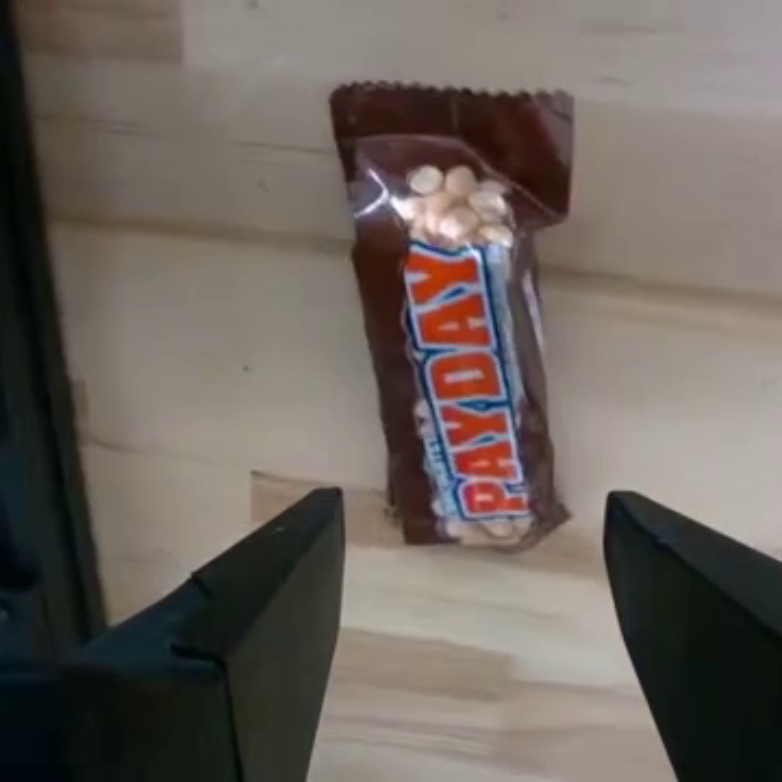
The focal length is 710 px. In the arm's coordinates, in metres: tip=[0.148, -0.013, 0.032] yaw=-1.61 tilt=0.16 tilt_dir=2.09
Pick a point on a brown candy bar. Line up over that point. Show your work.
Brown candy bar: pixel (452, 153)
Spot straight below the gripper: (484, 442)
Gap right in the picture ≈ -0.007 m
Gap up in the picture ≈ 0.052 m
Picture right, in the arm's axes = (cos(yaw), sin(yaw)) = (cos(-1.61), sin(-1.61)) = (-0.039, -0.999)
Picture up, in the arm's axes = (-sin(yaw), cos(yaw)) = (0.999, -0.039)
Move = gap right × picture right + gap up × picture up = -0.007 × (-0.039, -0.999) + 0.052 × (0.999, -0.039) = (0.052, 0.005) m
New position = tip + move = (0.148, -0.013) + (0.052, 0.005) = (0.200, -0.008) m
Length of the move = √(0.052² + 0.005²) = 0.052 m
Lined up before the move (within 0.02 m)? 0.052 ≥ 0.02, so no
